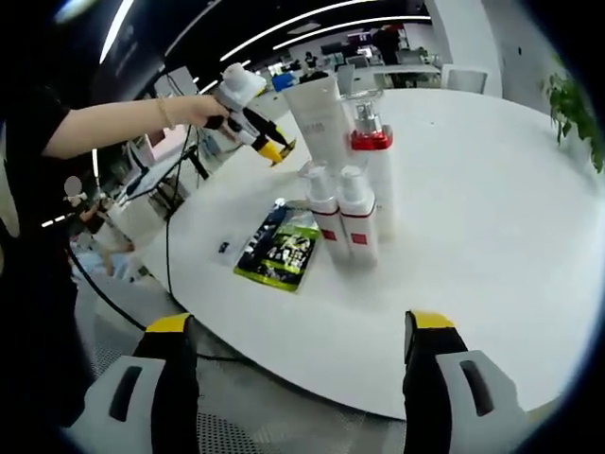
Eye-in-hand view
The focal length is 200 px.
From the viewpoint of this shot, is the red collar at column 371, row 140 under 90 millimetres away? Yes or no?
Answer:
No
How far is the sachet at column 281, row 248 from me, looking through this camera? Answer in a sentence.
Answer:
Measured from the camera, the sachet at column 281, row 248 is 281 millimetres away.
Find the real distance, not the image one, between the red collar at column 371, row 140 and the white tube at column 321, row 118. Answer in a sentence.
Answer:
The segment joining the red collar at column 371, row 140 and the white tube at column 321, row 118 has a length of 52 millimetres.
